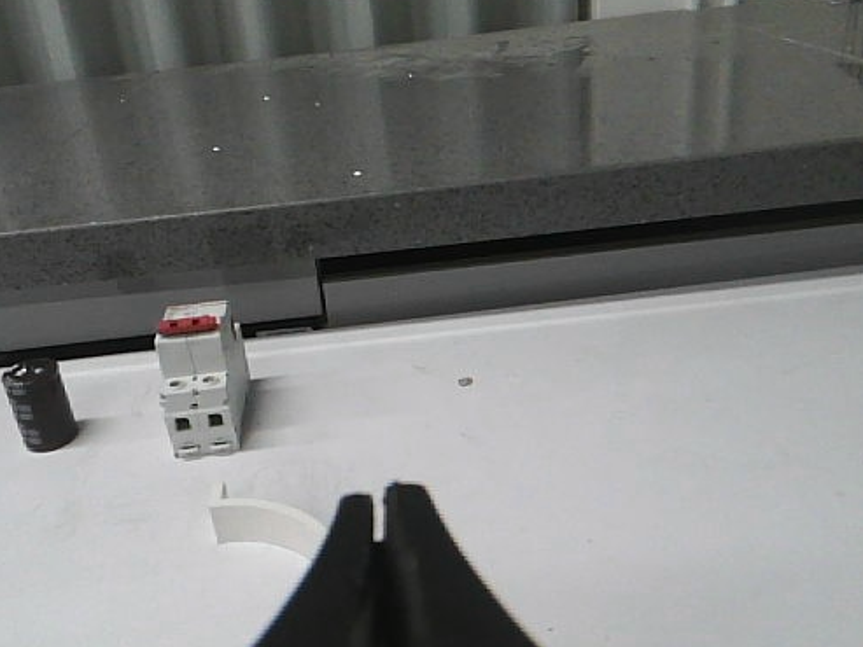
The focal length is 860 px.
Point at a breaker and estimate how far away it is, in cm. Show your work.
Position in the image: (202, 380)
Opposite edges: (197, 302), (210, 454)
Apparent span = sqrt((210 - 197)^2 + (454 - 302)^2) = 153 px
True span: about 8.4 cm
Distance from the camera = focal length * true span / apparent span = 860 * 8.4 / 153 = 47.2 cm
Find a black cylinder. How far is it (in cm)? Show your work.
Position in the image: (39, 408)
Opposite edges: (25, 361), (56, 450)
Apparent span = sqrt((56 - 25)^2 + (450 - 361)^2) = 94 px
True span: about 5.4 cm
Distance from the camera = focal length * true span / apparent span = 860 * 5.4 / 94 = 49.4 cm
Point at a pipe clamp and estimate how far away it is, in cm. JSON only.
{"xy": [265, 525], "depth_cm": 39.7}
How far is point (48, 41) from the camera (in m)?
1.029
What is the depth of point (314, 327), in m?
0.606
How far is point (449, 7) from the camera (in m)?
1.014
